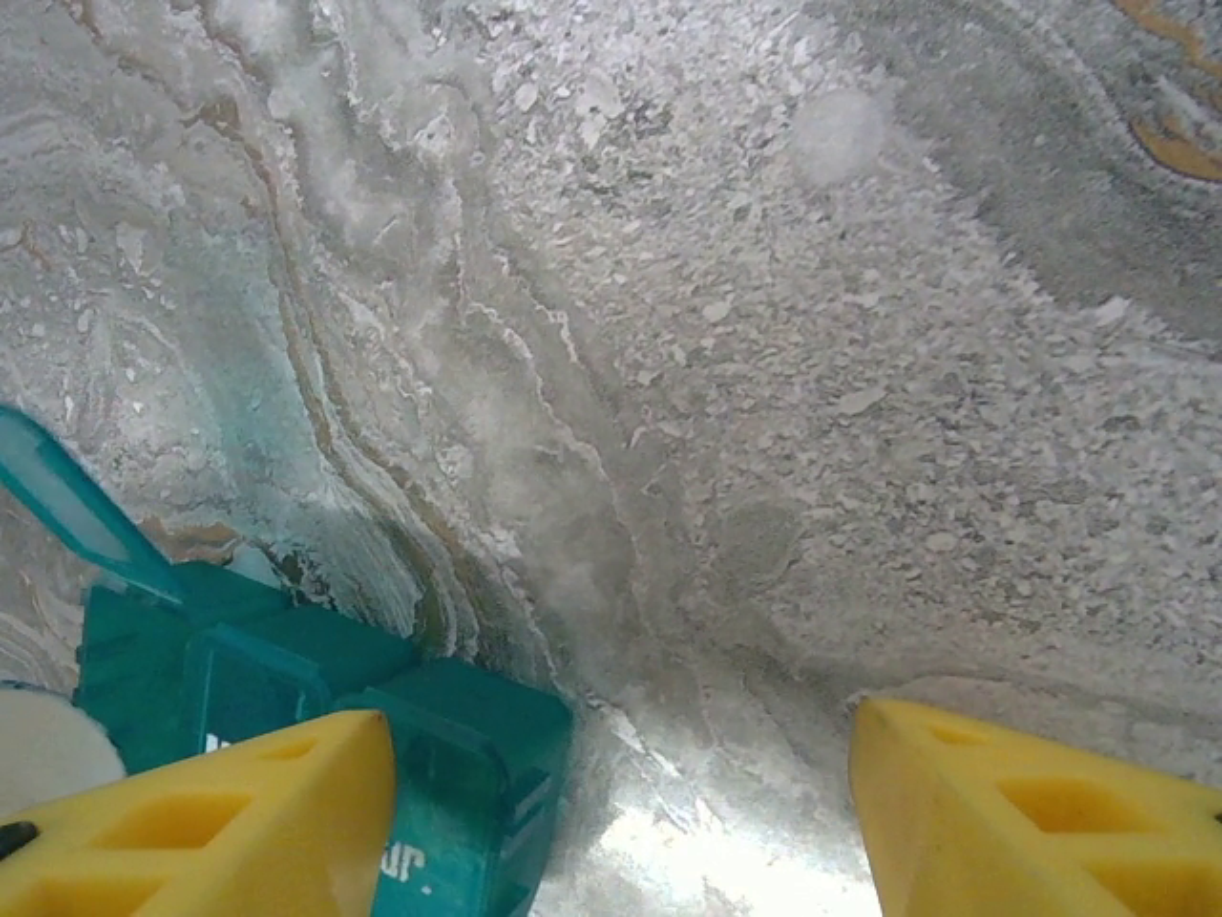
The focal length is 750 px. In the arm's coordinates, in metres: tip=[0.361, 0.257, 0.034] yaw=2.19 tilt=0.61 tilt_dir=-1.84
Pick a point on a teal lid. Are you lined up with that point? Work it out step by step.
Teal lid: pixel (73, 524)
Going straight down, the gripper lands at: (668, 702)
Offset right in the image ≈ -0.079 m
Offset up in the image ≈ 0.028 m
Image right, in the arm's axes = (cos(yaw), sin(yaw)) = (cos(2.19), sin(2.19)) = (-0.580, 0.814)
Image up, in the arm's axes = (-sin(yaw), cos(yaw)) = (-0.814, -0.580)
Move = offset right × image right + offset up × image up = -0.079 × (-0.580, 0.814) + 0.028 × (-0.814, -0.580) = (0.023, -0.081) m
Target = tip + move = (0.361, 0.257) + (0.023, -0.081) = (0.384, 0.176) m
Length of the move = √(0.023² + (-0.081)²) = 0.084 m
Lined up (within 0.02 m)? 0.084 ≥ 0.02, so no
